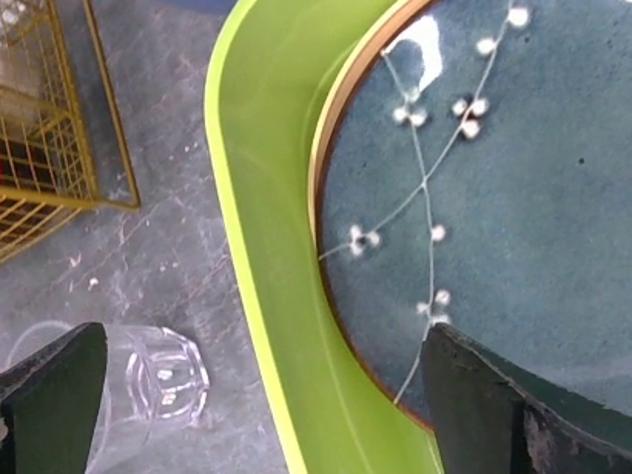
From the camera's view, does the plate near (538, 158) sit to the right or to the left of the green tray near (363, 463)? Answer: Right
The plate near (538, 158) remains still. In the picture, must the green tray near (363, 463) travel down or up to get to it? Answer: Up
If the gripper moves 46 millimeters forward, will its fingertips undershoot the plate near (538, 158)? (yes/no) Answer: Yes
